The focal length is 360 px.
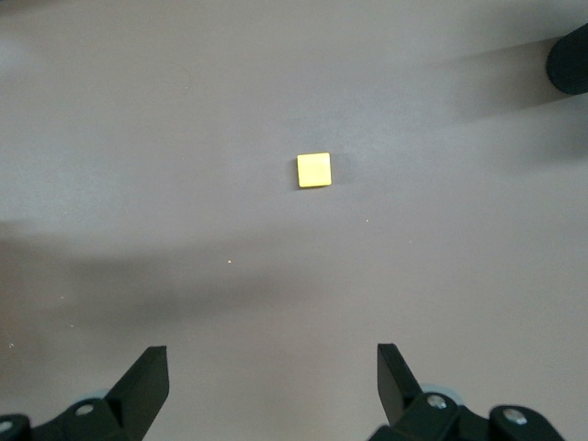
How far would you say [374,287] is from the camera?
614mm

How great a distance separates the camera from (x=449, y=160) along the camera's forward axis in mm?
584

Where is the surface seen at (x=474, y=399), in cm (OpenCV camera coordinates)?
(32.0, 31.9, 63.3)

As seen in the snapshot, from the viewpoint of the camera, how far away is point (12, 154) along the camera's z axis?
604 millimetres

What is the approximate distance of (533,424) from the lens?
0.301 ft

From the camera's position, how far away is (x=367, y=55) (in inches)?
22.35

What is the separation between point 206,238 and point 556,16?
663mm

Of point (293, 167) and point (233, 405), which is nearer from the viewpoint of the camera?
point (293, 167)

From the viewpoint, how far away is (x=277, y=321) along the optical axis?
62.7cm

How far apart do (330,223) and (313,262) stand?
0.072m

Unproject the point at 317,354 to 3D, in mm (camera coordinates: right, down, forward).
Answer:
(38, 236, 633)

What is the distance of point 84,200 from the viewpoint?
0.611 metres

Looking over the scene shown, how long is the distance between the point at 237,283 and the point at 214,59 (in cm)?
37.6

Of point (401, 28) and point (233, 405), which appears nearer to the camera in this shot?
point (401, 28)

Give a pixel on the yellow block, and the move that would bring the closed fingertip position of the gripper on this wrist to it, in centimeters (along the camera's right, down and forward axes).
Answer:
(314, 170), offset (3.9, -14.0, 39.0)

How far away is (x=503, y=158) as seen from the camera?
0.581 metres

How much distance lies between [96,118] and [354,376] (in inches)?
24.81
